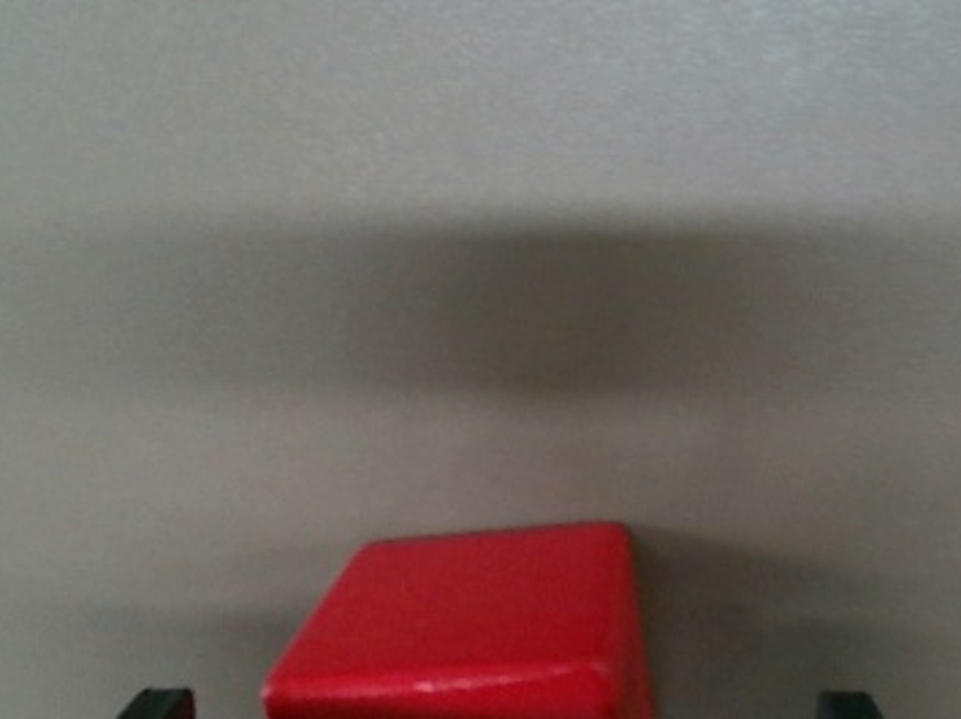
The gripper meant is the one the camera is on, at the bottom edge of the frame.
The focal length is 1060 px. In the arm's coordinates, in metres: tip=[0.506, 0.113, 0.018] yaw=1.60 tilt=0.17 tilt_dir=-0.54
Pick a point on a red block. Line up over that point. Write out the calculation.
Red block: pixel (454, 701)
Where the gripper would land: (510, 716)
Error right in the image ≈ -0.003 m
Error up in the image ≈ 0.018 m
Image right, in the arm's axes = (cos(yaw), sin(yaw)) = (cos(1.60), sin(1.60)) = (-0.029, 1.000)
Image up, in the arm's axes = (-sin(yaw), cos(yaw)) = (-1.000, -0.029)
Move = error right * image right + error up * image up = -0.003 * (-0.029, 1.000) + 0.018 * (-1.000, -0.029) = (-0.018, -0.004) m
Target = tip + move = (0.506, 0.113) + (-0.018, -0.004) = (0.488, 0.109) m
Distance to move = sqrt((-0.018)^2 + (-0.004)^2) = 0.018 m
Lined up to begin with (within 0.02 m)? 0.018 < 0.02, so yes
